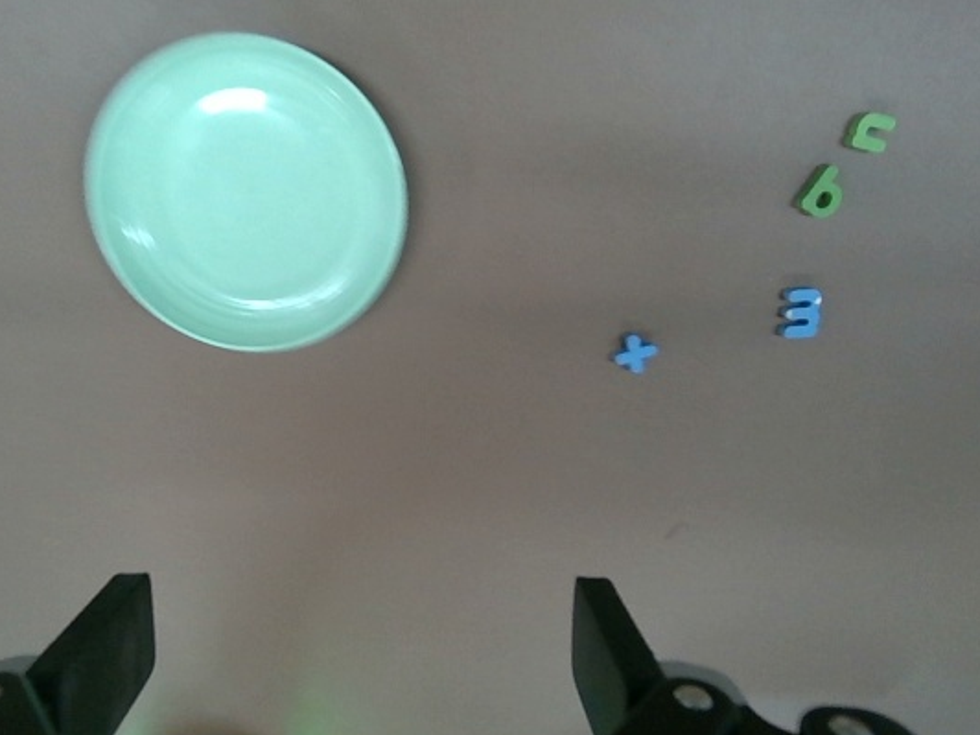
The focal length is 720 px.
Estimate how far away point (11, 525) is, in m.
0.565
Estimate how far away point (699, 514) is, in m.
0.579
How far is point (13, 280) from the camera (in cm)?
49.3
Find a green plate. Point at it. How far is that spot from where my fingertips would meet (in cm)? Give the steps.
Where the fingertips would meet: at (362, 616), depth ≈ 16.4 cm
Green plate: at (245, 194), depth ≈ 47.2 cm
Forward = object depth - fingertip depth = 47.2 - 16.4 = 30.8 cm
Right of the fingertips ≈ -9.6 cm
Down from the fingertips ≈ -16.3 cm
Distance = sqrt(forward^2 + right^2 + down^2) = sqrt(30.8^2 + (-9.6)^2 + (-16.3)^2) = 36.1 cm
